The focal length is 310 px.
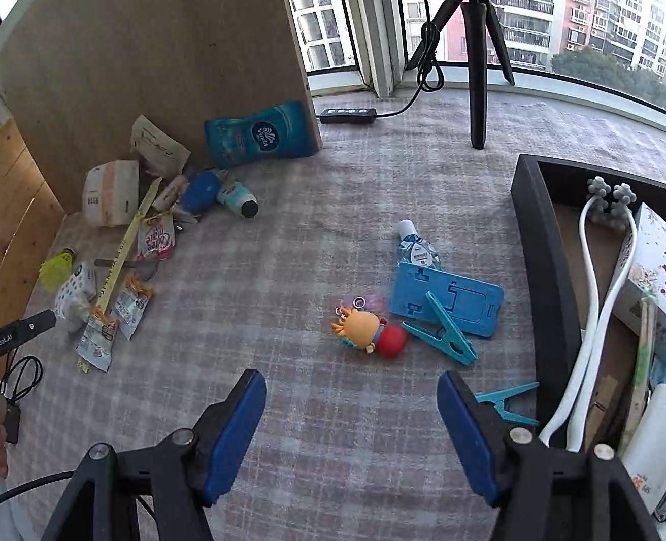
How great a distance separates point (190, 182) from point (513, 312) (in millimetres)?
380

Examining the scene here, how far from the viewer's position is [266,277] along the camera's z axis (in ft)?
0.852

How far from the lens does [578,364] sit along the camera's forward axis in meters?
0.119

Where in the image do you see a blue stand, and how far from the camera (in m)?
(452,294), 0.200 m

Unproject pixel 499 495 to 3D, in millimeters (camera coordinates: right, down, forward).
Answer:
(39, 53, 52)

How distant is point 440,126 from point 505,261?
0.184 metres

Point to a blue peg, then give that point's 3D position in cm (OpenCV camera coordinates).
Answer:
[444, 332], at (7.2, 4.0, 19.1)

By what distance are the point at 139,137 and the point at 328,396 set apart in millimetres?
369

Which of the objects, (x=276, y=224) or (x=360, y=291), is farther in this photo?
(x=276, y=224)

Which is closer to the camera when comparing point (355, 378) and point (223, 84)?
point (355, 378)

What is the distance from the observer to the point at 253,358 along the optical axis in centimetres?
22.6

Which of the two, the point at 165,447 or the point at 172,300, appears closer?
the point at 165,447

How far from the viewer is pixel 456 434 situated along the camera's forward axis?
0.087 metres

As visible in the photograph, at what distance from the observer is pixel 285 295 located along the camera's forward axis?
0.247 metres

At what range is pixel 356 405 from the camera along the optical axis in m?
0.192

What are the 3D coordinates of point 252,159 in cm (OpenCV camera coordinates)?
(-9.4, -12.9, 33.8)

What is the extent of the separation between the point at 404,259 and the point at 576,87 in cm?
41.8

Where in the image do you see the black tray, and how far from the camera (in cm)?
[545, 269], 17.2 cm

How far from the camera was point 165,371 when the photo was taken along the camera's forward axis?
237 mm

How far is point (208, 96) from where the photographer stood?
0.944ft
